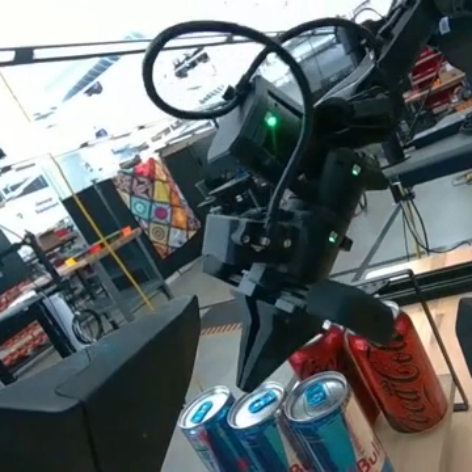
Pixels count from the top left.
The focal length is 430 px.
if the hand moves 31 centimetres straight ahead, does it still fall short of the blue-tabbed can at pixel 256,417
Answer:
No
Robot, how far up or down in your own frame do you need to shift to line up with the blue-tabbed can at pixel 256,417? Say it as you would aloud.
Answer:
Nineteen centimetres down
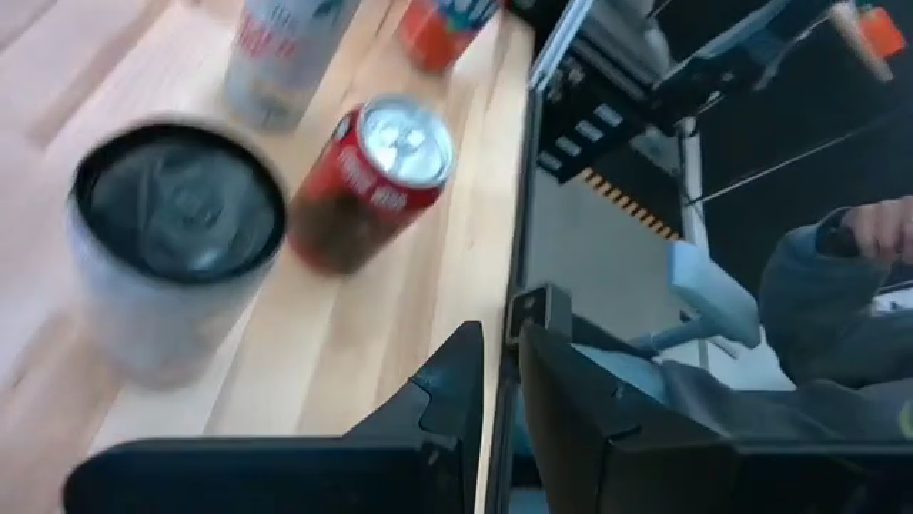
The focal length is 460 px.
if the hand moves 20 centimetres straight ahead, does it still fall short of the orange-red can at pixel 442,23
Answer:
Yes
Robot, how far up or down in your own frame do you need to shift to line up with the orange-red can at pixel 442,23? Say it as you would aloud.
Answer:
Eleven centimetres up
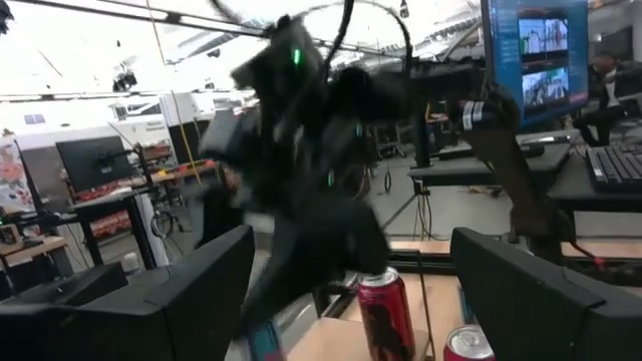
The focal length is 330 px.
if the hand moves 46 centimetres straight ahead, does it still fall short of the red can at pixel 382,297
Answer:
No
Robot, how far up or down in your own frame do you need to shift to line up with the red can at pixel 382,297? Say it as you would aloud.
Answer:
Twenty-two centimetres down
